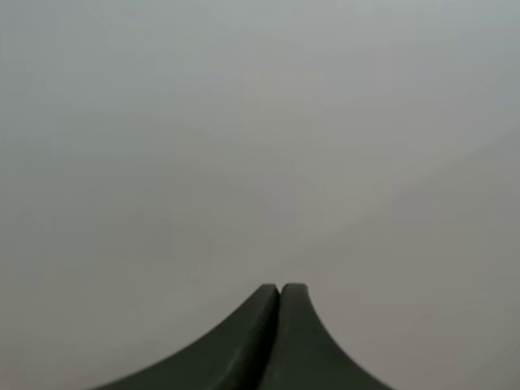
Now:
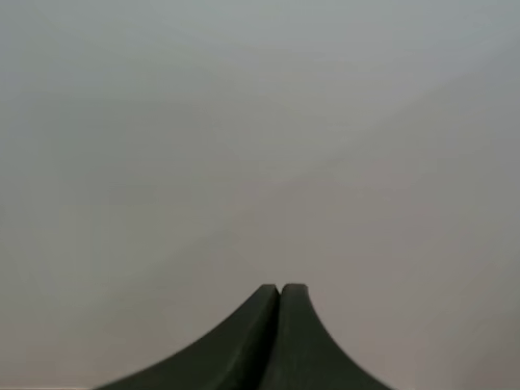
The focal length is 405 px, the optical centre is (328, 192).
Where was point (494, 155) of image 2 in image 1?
[465, 251]
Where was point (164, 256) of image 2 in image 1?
[139, 338]
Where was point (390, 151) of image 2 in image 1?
[368, 244]
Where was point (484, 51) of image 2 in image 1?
[454, 159]
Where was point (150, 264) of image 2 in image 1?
[122, 346]
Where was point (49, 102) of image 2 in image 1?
[46, 183]
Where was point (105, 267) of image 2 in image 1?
[75, 348]
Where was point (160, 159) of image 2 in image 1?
[147, 242]
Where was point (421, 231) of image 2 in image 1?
[397, 321]
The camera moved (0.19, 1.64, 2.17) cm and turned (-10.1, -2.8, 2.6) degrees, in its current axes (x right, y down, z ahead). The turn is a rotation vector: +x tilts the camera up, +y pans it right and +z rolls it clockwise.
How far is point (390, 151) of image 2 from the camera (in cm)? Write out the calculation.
Match in image 1: (368, 244)
Lens distortion: small
With the camera's turn undone = (368, 244) rotated by (10.1, 2.8, -2.6) degrees = (389, 170)
Shift in y = 170 - 151 = 19 px
Pixels from centre = 170 - 192 = -22 px
Depth = (focal length * move down - pixels from centre * move ahead) / shift = (405 * 1.64 - (-22) * 2.17) / 19 = (664.2 - (-47.74)) / 19 = 711.94 / 19 = 37.5 cm
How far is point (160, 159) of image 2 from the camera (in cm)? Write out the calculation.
Match in image 1: (147, 242)
Lens distortion: small
With the camera's turn undone = (147, 242) rotated by (10.1, 2.8, -2.6) degrees = (172, 178)
Shift in y = 178 - 159 = 19 px
Pixels from centre = 178 - 192 = -14 px
Depth = (focal length * move down - pixels from centre * move ahead) / shift = (405 * 1.64 - (-14) * 2.17) / 19 = (664.2 - (-30.38)) / 19 = 694.58 / 19 = 36.6 cm
